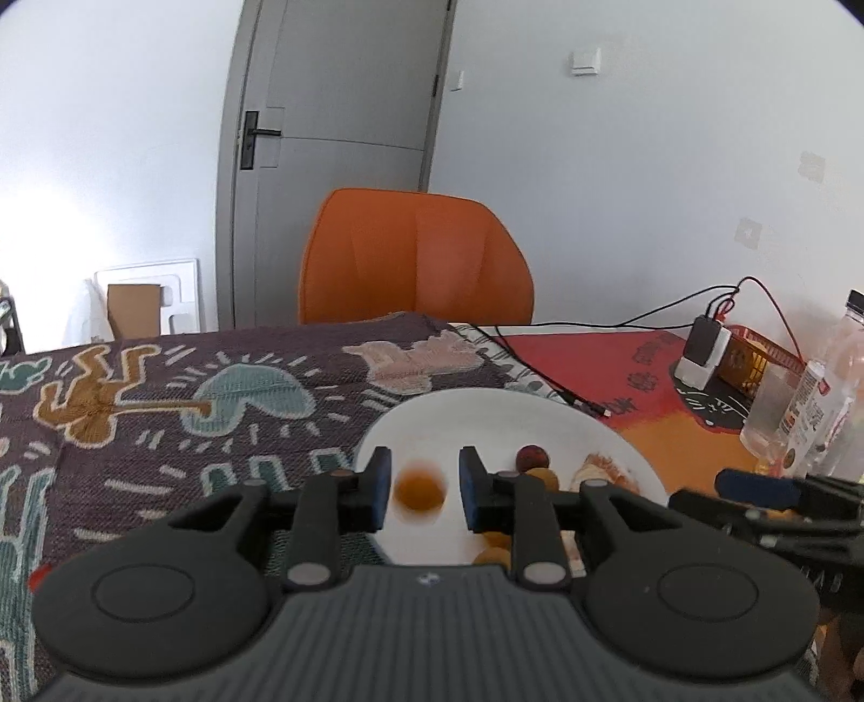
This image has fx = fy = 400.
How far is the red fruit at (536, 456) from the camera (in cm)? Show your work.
Actual size ≈ 2.4 cm
Edge pixels: (515, 461), (548, 454)
Size in the image = √((548 − 515)² + (461 − 454)²) = 34 px
Depth = focal length × actual size / size in the image = 400 × 2.4 / 34 = 28.2 cm
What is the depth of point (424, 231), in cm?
76.5
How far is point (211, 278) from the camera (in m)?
1.40
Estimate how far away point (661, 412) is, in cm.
41.5
